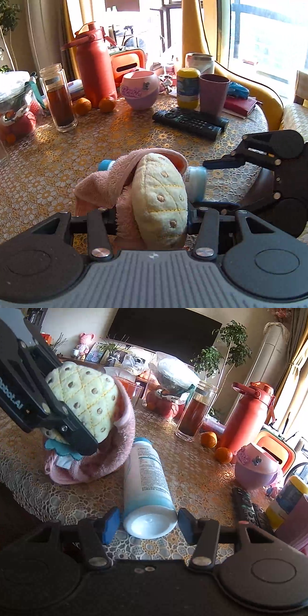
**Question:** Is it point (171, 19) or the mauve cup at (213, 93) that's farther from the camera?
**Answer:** point (171, 19)

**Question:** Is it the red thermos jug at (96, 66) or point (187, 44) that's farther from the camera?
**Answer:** point (187, 44)

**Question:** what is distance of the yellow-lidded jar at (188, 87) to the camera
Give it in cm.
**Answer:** 41.6 centimetres

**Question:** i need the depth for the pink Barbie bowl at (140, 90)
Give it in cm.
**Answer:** 41.6 centimetres

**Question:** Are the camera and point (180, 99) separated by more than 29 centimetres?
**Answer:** yes

